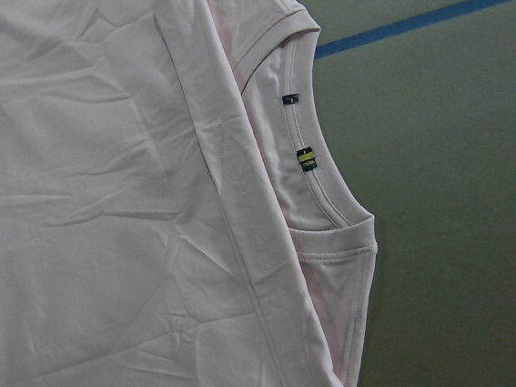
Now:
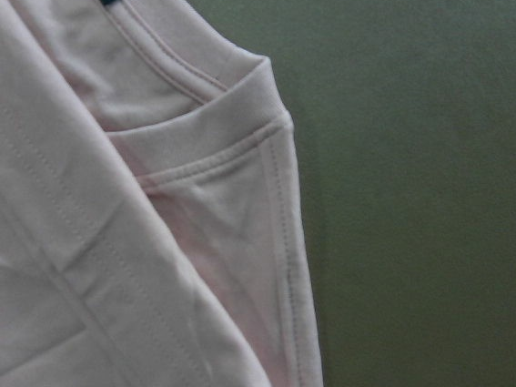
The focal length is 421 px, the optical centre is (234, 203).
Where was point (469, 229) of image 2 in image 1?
[454, 327]
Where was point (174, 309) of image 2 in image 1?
[298, 317]
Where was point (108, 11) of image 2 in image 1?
[304, 173]
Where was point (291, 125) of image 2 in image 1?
[376, 250]
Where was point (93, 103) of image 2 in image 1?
[286, 212]
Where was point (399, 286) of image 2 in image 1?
[410, 343]
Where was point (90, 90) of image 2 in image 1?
[286, 206]
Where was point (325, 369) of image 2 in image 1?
[361, 370]
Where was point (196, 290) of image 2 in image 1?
[310, 312]
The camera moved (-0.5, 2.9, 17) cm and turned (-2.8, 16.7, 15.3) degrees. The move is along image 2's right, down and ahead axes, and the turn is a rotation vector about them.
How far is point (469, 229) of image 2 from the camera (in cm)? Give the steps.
In image 1: (454, 327)
Lens distortion: small
Without the rotation = (454, 327) rotated by (2.8, -16.7, -15.3) degrees = (334, 253)
Disparity in x = 334 - 469 = -135 px
Pixels from centre = 334 - 234 = 100 px
Depth = (focal length * move right - pixels from centre * move ahead) / disparity = (421 * (-0.5) - 100 * 17) / (-135) = (-210.5 - 1700) / (-135) = -1910.5 / (-135) = 14.2 cm
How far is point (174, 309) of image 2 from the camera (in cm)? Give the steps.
In image 1: (298, 317)
Lens distortion: small
Without the rotation = (298, 317) rotated by (2.8, -16.7, -15.3) degrees = (200, 290)
Disparity in x = 200 - 174 = 26 px
Pixels from centre = 200 - 234 = -34 px
Depth = (focal length * move right - pixels from centre * move ahead) / disparity = (421 * (-0.5) - (-34) * 17) / 26 = (-210.5 - (-578)) / 26 = 367.5 / 26 = 14.1 cm
